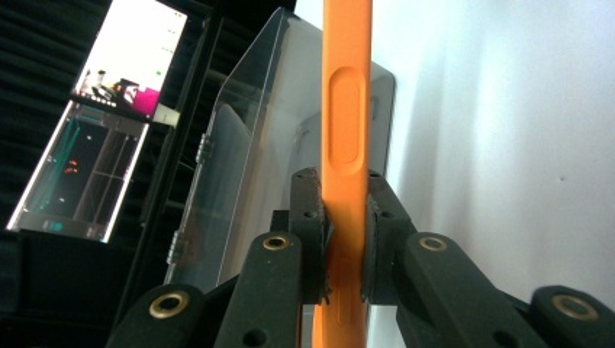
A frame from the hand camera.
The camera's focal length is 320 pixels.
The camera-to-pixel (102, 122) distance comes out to 1.485 metres.
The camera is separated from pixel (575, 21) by 0.141 metres.
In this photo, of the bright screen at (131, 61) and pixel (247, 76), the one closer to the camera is pixel (247, 76).
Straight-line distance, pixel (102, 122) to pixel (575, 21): 1.743 metres.
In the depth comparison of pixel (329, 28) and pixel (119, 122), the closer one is pixel (329, 28).
